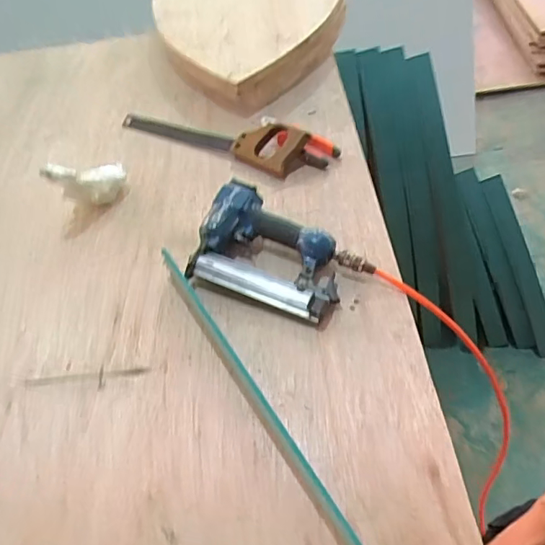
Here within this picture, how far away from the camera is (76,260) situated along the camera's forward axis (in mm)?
794

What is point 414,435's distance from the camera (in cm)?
56.8

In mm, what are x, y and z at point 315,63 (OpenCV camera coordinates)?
(89, -434, 1074)

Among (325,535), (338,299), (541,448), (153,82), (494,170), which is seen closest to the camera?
(325,535)

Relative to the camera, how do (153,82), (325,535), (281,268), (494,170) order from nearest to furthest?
(325,535) → (281,268) → (153,82) → (494,170)

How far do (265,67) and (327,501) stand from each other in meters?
0.756

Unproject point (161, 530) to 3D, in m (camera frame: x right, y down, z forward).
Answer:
(-0.114, 0.263, 0.528)

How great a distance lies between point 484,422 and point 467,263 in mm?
423

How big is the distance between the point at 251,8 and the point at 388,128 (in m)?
0.402

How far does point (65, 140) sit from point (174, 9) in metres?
0.417

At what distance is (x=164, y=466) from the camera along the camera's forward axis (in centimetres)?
57.1

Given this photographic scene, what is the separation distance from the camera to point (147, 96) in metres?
1.104

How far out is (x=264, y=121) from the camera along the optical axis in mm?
938

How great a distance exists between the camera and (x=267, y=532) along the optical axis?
1.690 feet

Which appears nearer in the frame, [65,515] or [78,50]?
[65,515]

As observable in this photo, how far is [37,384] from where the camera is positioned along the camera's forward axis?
0.652m

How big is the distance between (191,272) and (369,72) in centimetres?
68.2

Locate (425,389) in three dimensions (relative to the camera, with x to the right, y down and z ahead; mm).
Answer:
(178, 136, 600)

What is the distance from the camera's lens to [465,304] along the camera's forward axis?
143.9cm

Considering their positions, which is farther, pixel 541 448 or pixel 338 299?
pixel 541 448

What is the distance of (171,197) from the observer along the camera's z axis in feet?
2.740

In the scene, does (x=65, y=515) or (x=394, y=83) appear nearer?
(x=65, y=515)

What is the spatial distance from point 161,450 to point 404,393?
0.928 feet
